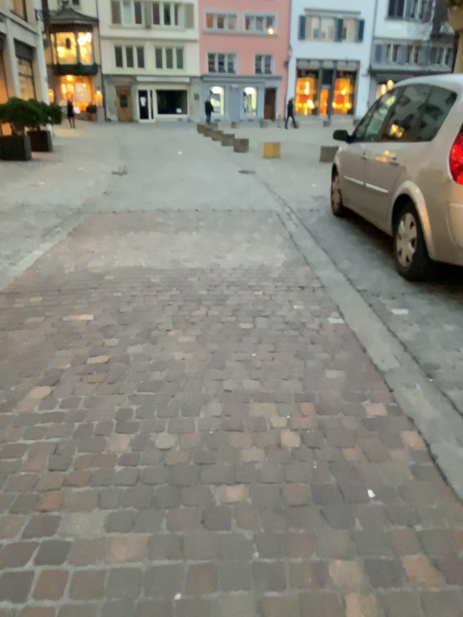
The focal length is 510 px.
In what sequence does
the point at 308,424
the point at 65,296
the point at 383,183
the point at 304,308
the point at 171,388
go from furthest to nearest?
1. the point at 383,183
2. the point at 65,296
3. the point at 304,308
4. the point at 171,388
5. the point at 308,424

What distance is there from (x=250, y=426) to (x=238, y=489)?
1.32 feet

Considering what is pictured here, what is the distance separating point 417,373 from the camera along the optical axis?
8.97ft

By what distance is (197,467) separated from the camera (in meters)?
1.96

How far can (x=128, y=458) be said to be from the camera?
6.60 ft

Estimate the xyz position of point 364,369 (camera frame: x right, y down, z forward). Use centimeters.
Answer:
(73, 37, 277)

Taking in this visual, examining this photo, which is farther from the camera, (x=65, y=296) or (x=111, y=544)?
(x=65, y=296)

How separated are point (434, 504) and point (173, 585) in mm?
966

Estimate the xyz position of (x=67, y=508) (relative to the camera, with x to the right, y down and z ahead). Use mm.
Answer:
(-566, 719, 1760)

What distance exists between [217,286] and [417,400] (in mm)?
1877

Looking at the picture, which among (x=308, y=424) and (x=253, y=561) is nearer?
(x=253, y=561)

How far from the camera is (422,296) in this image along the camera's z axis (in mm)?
3773

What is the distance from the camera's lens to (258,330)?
3195mm

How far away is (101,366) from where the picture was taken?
9.01 ft

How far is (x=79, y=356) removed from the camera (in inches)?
113

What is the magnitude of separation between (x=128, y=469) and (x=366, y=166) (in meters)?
3.79

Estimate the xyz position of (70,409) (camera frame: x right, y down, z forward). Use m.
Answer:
(-0.75, 0.50, 2.35)

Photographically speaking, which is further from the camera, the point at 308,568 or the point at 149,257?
the point at 149,257

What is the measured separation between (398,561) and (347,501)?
0.28 meters

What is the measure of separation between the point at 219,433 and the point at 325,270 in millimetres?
2527

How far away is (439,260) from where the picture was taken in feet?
12.3

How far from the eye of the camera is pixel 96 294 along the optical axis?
382 cm

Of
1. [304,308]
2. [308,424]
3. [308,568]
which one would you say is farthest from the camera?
[304,308]
